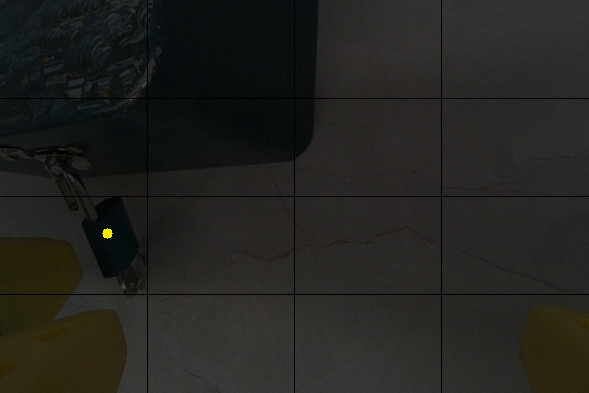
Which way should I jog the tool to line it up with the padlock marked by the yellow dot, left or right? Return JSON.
{"value": "left"}
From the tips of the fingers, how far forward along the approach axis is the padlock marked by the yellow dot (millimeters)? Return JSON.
{"value_mm": 71}
